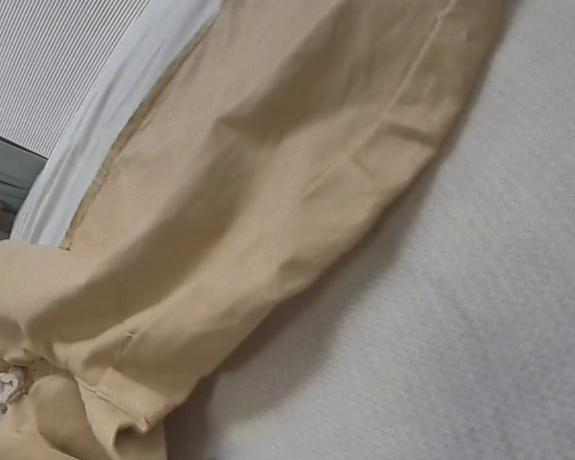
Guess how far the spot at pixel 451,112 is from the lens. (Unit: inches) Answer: 3.7 inches.
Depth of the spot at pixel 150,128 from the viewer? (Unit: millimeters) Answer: 270 millimeters.
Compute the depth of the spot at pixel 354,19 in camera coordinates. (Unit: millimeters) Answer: 103 millimeters.
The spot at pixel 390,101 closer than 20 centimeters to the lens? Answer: Yes.
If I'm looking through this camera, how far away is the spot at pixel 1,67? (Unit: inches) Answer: 36.3 inches.
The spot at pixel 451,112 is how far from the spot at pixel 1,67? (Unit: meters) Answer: 1.437 meters.
